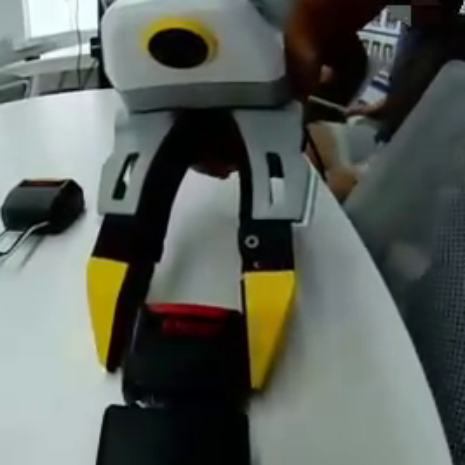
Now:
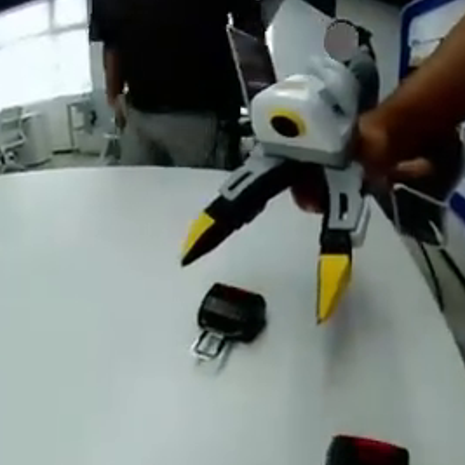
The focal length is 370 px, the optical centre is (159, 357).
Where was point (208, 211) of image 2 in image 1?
moved
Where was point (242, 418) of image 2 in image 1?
[37, 315]
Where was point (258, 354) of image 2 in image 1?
[69, 243]
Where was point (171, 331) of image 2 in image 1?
out of view
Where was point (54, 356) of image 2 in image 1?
out of view
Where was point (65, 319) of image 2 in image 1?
out of view
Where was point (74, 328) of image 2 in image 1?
out of view
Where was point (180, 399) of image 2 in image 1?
out of view
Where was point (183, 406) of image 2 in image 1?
out of view
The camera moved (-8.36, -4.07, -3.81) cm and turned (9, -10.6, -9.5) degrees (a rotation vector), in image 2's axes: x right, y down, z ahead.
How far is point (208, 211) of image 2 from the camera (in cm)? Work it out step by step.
Match in image 1: it moved, so can't triangulate
Depth ≈ 28.7 cm
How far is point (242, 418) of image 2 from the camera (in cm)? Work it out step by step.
Match in image 1: (37, 315)
Lens distortion: too large to triangulate
Depth ≈ 24.0 cm
